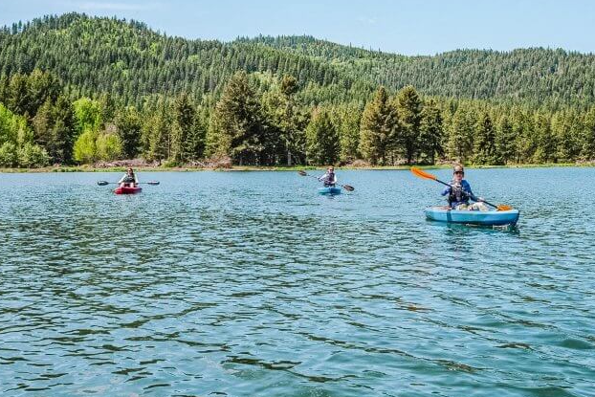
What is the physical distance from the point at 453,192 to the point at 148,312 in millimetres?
25508

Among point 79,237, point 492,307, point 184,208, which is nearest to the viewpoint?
point 492,307

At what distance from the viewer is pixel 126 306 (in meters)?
21.7

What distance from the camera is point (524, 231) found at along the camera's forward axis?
39.4m

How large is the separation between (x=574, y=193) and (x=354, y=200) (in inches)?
974

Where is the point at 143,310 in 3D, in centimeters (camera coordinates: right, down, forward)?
(-448, 325, 2116)

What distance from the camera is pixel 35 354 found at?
1692 cm

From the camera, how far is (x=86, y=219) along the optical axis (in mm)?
48978

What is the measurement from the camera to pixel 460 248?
32.8m

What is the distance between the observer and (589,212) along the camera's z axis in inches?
1970

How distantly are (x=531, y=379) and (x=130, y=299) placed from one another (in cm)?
1310

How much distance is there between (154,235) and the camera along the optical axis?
39565mm

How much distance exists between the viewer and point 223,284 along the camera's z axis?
24891 millimetres

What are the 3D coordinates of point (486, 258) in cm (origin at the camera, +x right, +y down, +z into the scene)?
(815, 261, 2979)

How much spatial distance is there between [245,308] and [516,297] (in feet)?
27.4

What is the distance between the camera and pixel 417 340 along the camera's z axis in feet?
56.4

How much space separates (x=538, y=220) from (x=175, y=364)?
34801 millimetres

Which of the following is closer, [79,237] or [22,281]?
[22,281]

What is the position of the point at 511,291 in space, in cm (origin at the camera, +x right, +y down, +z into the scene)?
(700, 305, 2264)

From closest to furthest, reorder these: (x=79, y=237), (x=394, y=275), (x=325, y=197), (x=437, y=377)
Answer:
(x=437, y=377) → (x=394, y=275) → (x=79, y=237) → (x=325, y=197)

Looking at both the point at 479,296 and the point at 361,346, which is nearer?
the point at 361,346

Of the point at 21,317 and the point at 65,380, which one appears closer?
the point at 65,380

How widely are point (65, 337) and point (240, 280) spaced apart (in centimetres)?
824
